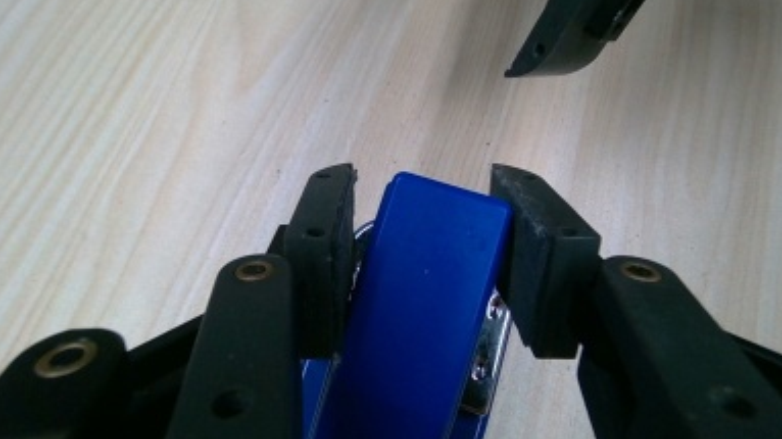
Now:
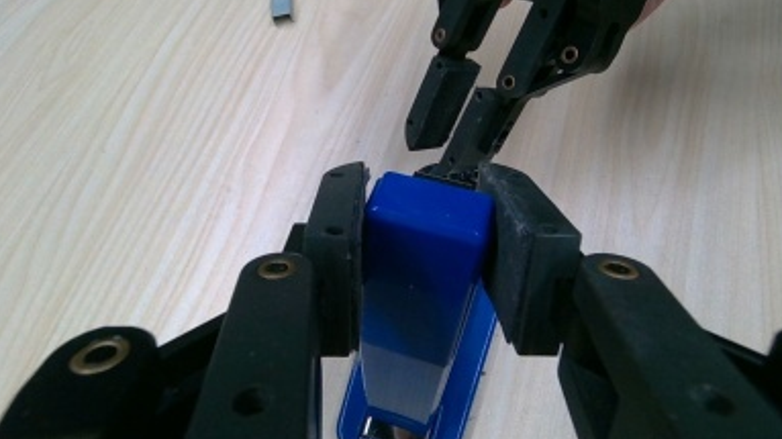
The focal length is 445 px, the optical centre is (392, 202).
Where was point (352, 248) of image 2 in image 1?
on the gripper
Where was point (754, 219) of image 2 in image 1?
out of view
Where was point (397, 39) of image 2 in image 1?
[346, 20]
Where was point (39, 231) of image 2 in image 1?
out of view
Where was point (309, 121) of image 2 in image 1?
[212, 136]
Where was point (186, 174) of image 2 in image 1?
[24, 210]
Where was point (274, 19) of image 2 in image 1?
out of view
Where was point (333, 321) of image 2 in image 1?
on the gripper
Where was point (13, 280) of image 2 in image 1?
out of view
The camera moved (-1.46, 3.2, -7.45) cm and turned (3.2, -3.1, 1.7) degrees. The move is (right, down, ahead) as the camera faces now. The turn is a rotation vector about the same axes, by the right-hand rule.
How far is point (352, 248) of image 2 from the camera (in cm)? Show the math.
Match in image 1: it moves with the camera, so can't triangulate
Estimated depth ~ 7.2 cm
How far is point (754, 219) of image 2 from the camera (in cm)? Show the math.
Match in image 1: out of view, so can't triangulate
Estimated depth ~ 20.5 cm
